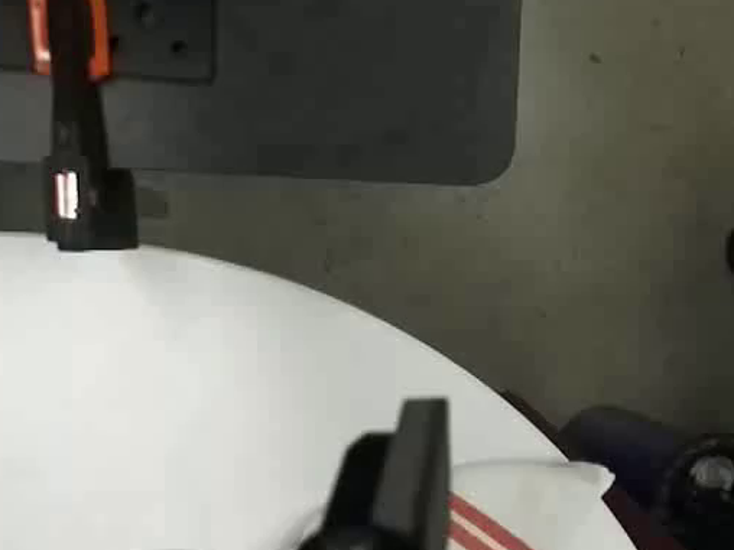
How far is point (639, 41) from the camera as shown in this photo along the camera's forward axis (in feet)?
4.62

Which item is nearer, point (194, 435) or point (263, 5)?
point (263, 5)

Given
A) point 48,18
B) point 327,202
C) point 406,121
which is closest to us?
point 48,18

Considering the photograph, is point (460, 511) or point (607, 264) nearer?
point (460, 511)

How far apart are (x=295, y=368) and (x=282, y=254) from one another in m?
0.74

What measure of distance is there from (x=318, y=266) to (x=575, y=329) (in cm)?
35.4

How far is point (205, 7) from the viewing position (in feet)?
1.58

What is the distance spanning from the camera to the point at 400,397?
2.105ft

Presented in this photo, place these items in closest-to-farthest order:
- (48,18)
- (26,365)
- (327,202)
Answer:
(48,18), (26,365), (327,202)

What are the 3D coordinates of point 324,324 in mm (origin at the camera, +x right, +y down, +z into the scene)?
(-24, 29, 634)

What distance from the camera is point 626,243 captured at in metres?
1.42

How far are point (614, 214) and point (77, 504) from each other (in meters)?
0.96

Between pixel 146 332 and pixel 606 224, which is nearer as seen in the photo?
pixel 146 332

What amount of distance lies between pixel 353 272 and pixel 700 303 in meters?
0.48

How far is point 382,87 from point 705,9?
105.9 cm

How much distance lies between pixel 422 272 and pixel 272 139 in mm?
898

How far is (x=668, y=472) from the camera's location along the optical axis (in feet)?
3.63

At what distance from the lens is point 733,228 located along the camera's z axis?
1438mm

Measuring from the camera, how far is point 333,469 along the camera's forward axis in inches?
25.16

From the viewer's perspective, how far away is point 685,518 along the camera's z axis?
1109 mm

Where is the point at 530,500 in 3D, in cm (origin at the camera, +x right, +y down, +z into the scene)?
(9.9, 13.7, 63.0)

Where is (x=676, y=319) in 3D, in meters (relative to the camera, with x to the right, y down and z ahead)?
(0.431, 0.062, 1.431)

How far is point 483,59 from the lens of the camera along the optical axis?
513 millimetres
